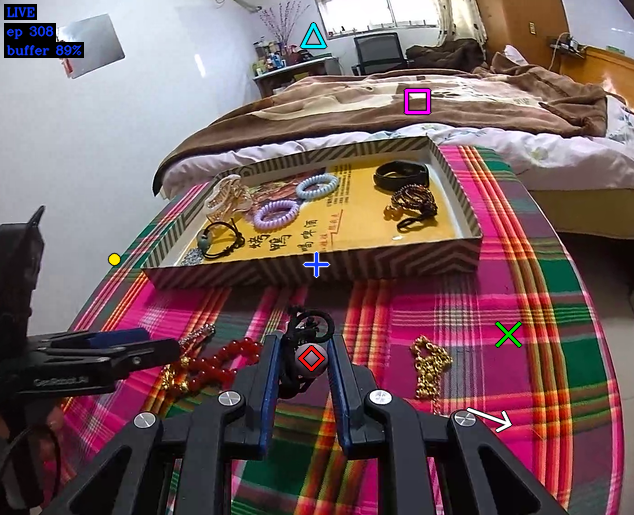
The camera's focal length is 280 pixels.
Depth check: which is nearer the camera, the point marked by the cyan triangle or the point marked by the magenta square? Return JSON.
{"result": "point marked by the magenta square"}
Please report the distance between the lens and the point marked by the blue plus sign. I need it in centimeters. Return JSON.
{"result_cm": 21.0}
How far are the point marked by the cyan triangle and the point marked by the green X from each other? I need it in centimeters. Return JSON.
{"result_cm": 305.0}
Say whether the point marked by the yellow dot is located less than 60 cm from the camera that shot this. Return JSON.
{"result": false}
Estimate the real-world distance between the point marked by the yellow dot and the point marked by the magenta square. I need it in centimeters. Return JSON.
{"result_cm": 155.3}
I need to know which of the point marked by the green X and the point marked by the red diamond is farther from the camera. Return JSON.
{"result": "point marked by the green X"}
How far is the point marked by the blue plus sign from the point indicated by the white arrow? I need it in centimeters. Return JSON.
{"result_cm": 17.2}
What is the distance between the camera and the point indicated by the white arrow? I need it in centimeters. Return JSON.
{"result_cm": 10.6}
